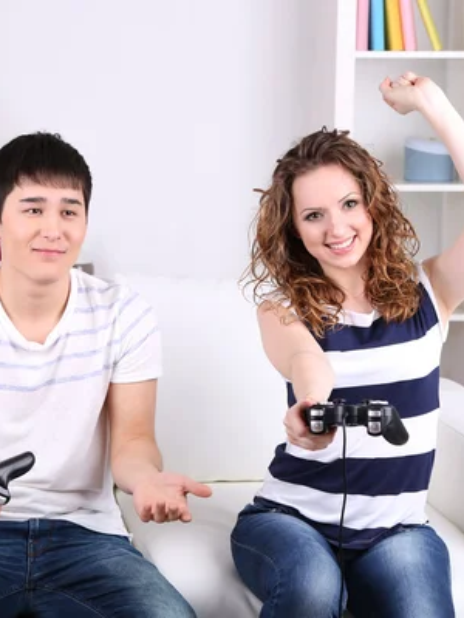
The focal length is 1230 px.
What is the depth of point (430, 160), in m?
3.279
